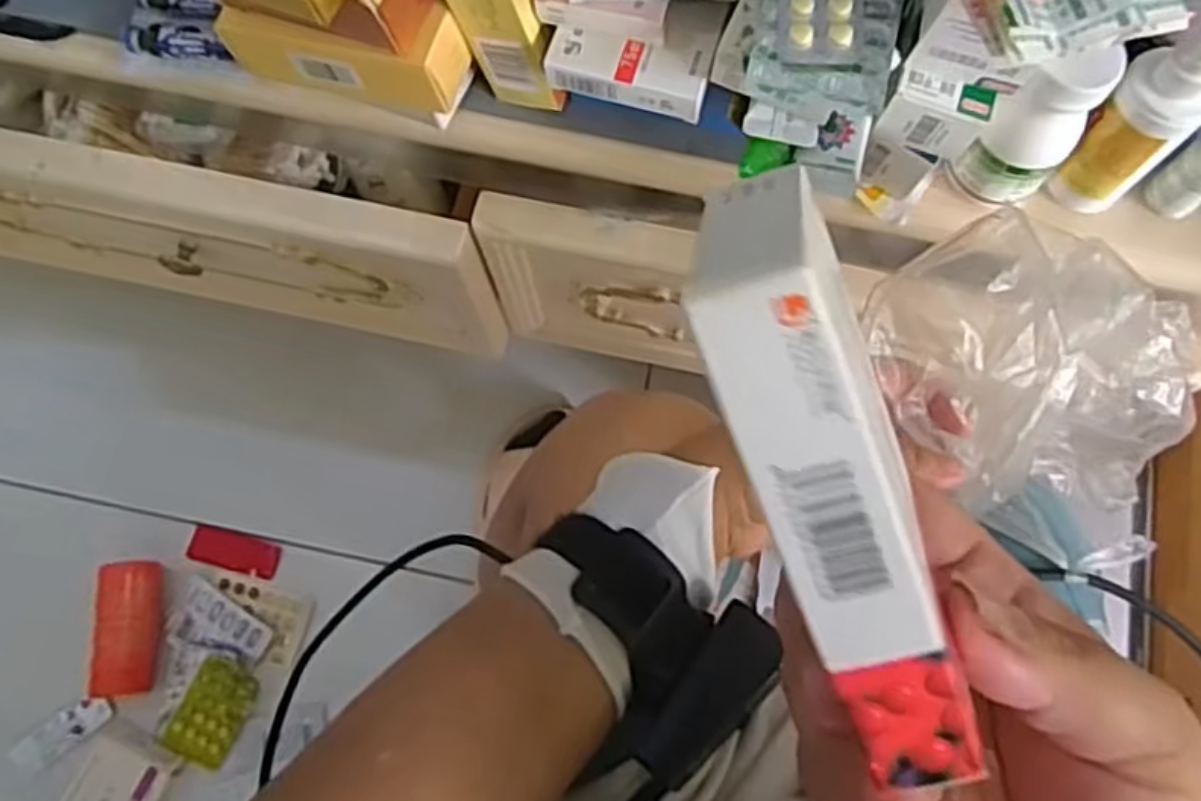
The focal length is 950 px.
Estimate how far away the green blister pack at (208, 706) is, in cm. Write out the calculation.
Edges: (243, 662), (181, 761)
Actual size ≈ 9.9 cm
Apparent size = √((243 - 181)² + (761 - 662)²) = 117 px
Distance from the camera = focal length · actual size / apparent size = 950 · 9.9 / 117 = 80.4 cm
